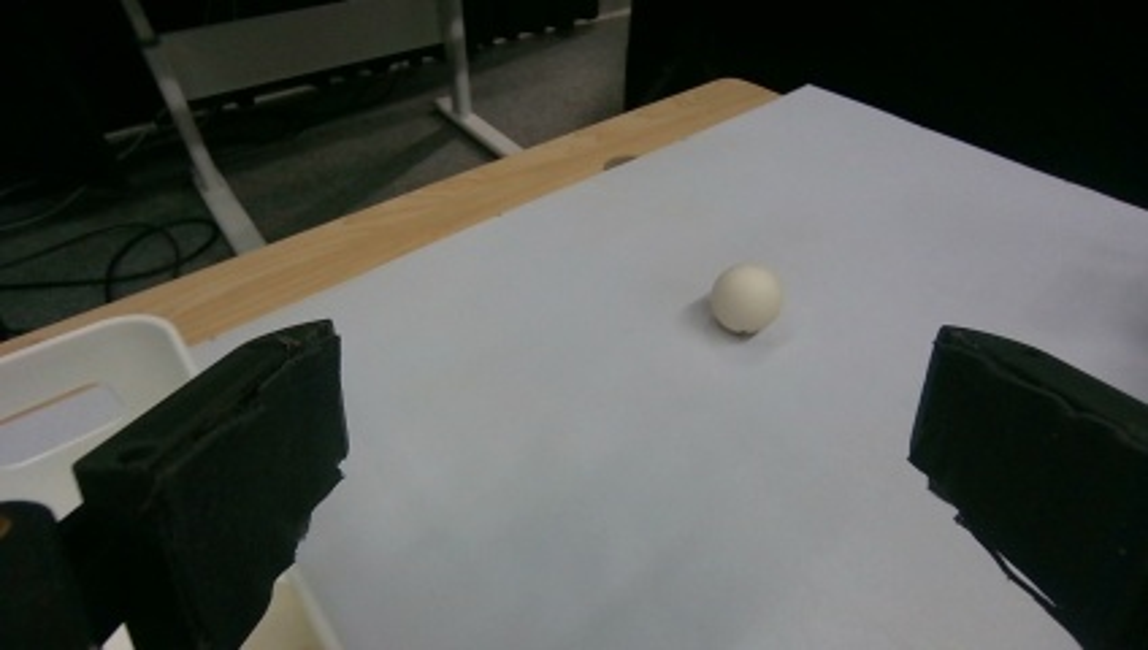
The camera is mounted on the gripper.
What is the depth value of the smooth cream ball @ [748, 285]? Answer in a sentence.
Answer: Relative to the camera, the smooth cream ball @ [748, 285] sits at a depth of 0.323 m.
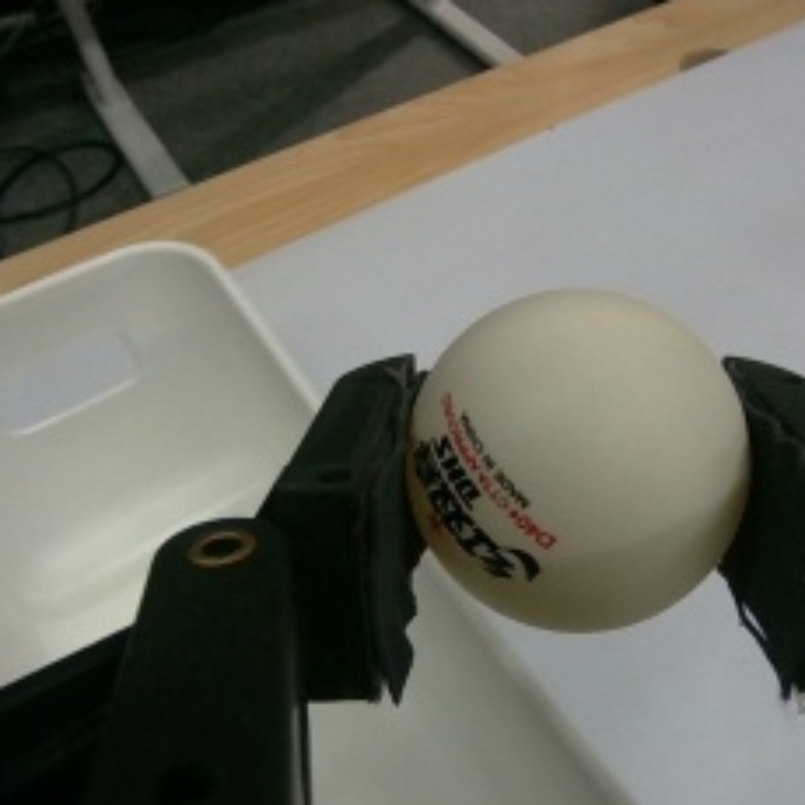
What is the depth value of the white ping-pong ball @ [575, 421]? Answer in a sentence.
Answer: Relative to the camera, the white ping-pong ball @ [575, 421] sits at a depth of 0.083 m.
